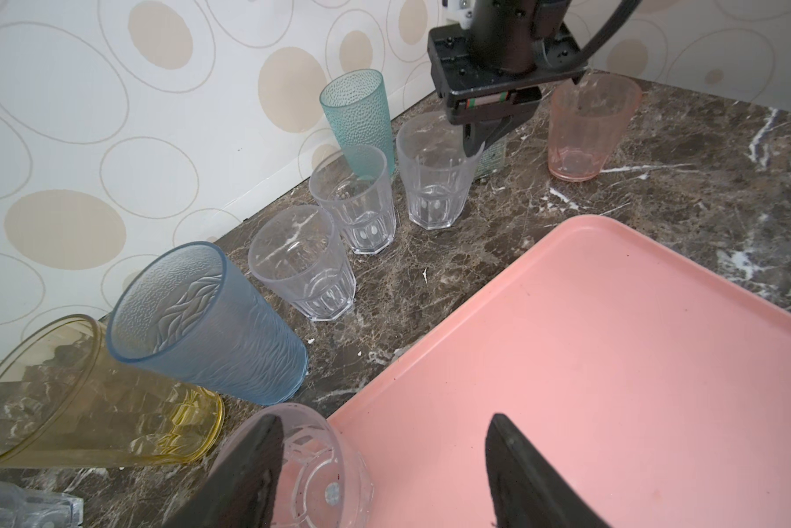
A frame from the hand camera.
Flicking between left and right images of a stereo camera here, which would appear to jump less: the teal tumbler at (364, 119) or the tall amber tumbler at (66, 408)?
The teal tumbler.
Would moving the teal tumbler at (364, 119) rightward in the camera view bring it horizontally closer to the tall amber tumbler at (66, 408)?
No.
Which direction, right or left, is a sideways-moving arm going if it passes over the teal tumbler at (364, 119) before the tall amber tumbler at (66, 408)?
Left.
